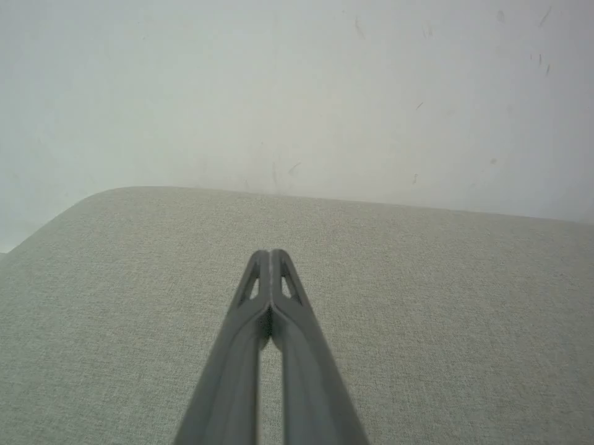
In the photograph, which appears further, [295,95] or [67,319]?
[295,95]

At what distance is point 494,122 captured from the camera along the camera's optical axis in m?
0.527

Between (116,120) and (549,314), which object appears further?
(116,120)

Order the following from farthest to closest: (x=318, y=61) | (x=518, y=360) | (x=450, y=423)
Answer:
(x=318, y=61), (x=518, y=360), (x=450, y=423)

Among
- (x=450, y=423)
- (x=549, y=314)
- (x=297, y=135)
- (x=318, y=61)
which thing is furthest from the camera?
(x=297, y=135)

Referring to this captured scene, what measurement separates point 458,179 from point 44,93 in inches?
31.97

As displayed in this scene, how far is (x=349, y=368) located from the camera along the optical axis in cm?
21.6

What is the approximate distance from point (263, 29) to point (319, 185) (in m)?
0.292

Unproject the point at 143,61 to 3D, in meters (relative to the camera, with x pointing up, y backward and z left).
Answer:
(0.282, -0.506, 0.268)

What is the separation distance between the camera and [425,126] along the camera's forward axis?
54.0 centimetres

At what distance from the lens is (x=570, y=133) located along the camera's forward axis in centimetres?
52.8

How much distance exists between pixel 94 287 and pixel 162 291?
0.067 m

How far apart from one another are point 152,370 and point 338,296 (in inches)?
6.17

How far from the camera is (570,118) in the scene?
51.4 centimetres

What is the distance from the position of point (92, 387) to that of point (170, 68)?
502 mm

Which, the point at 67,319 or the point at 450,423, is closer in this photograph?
the point at 450,423

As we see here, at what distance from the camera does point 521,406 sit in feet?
0.664

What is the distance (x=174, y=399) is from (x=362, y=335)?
14.0cm

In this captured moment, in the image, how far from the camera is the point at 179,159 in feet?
2.023

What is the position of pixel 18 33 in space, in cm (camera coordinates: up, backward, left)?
(33.4, -48.0, 49.0)

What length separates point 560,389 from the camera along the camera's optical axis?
21.3 cm

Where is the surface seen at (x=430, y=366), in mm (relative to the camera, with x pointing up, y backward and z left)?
(-102, -222, -94)

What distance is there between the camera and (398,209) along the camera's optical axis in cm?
45.1
